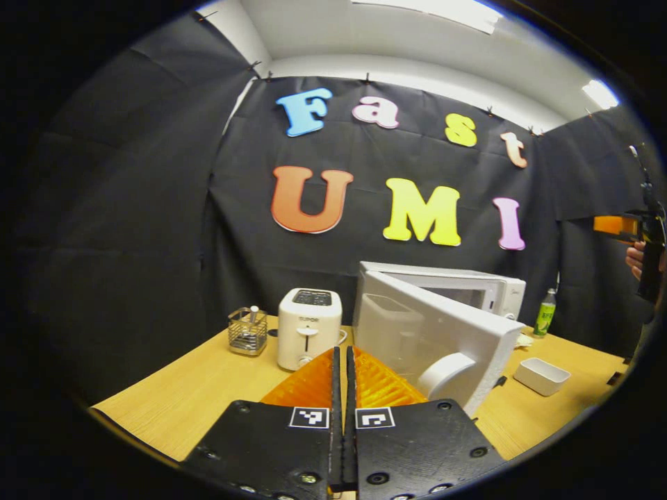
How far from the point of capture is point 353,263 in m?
0.796

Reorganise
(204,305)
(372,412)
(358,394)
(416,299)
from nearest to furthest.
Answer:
(372,412)
(358,394)
(416,299)
(204,305)

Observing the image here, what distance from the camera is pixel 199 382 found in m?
0.260

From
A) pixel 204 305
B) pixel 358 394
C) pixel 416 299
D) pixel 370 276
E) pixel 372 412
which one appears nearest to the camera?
pixel 372 412

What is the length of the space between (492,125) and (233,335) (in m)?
1.545

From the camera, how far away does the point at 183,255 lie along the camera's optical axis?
660mm

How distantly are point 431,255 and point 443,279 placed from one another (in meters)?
0.444

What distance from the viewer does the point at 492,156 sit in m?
0.808

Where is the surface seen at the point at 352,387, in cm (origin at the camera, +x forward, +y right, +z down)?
(8.5, 0.8, 7.3)

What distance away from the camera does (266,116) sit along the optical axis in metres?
0.795

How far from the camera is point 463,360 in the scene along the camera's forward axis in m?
0.116

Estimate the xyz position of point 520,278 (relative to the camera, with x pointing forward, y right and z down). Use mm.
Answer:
(773, 882, 152)

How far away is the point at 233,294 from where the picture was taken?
76.4cm

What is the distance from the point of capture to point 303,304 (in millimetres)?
394

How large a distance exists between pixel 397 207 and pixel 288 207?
0.415 meters

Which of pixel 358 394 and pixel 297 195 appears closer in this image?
pixel 358 394

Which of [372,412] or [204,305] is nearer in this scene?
[372,412]

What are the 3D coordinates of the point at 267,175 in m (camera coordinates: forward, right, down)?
(0.785, -0.255, -0.325)

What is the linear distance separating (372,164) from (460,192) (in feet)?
1.338

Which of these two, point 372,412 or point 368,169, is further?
point 368,169

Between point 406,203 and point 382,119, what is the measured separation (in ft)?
1.548

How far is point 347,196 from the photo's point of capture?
81.5 centimetres

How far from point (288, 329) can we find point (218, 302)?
1.821 ft
